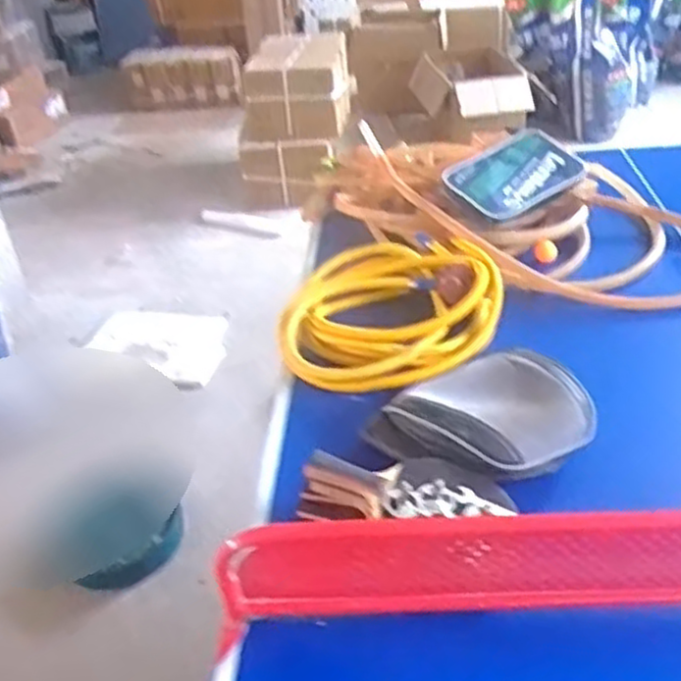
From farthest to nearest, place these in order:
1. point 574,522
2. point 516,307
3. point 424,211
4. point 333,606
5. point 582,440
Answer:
point 424,211, point 516,307, point 582,440, point 333,606, point 574,522

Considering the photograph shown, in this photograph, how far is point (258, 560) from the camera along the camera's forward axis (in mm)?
790

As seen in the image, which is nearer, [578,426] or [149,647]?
[578,426]

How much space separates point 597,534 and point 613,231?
898 mm

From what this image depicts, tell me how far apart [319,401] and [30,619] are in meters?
1.06

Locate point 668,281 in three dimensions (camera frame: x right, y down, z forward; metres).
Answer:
(0.605, -0.109, 1.368)

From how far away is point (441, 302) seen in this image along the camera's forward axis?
1.30 metres

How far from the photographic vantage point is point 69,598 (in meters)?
1.85

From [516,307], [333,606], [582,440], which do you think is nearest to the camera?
[333,606]

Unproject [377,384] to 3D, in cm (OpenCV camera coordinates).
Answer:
(5.7, 6.6, 116.7)

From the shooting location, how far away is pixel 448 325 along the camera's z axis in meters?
1.22

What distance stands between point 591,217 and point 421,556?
0.99 m

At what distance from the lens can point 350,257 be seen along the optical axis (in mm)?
1459

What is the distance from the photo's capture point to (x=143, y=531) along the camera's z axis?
1939mm

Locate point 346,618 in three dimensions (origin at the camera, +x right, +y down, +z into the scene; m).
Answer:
(0.008, 0.300, 0.840)

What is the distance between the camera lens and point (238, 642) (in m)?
0.83

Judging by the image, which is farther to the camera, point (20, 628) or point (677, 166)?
point (677, 166)

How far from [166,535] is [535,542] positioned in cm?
134.2

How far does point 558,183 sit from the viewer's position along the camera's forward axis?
1548 mm

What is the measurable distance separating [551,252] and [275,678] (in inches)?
37.30

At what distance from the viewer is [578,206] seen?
1544mm

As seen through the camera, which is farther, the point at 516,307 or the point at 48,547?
the point at 48,547

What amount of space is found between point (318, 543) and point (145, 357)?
2072 mm
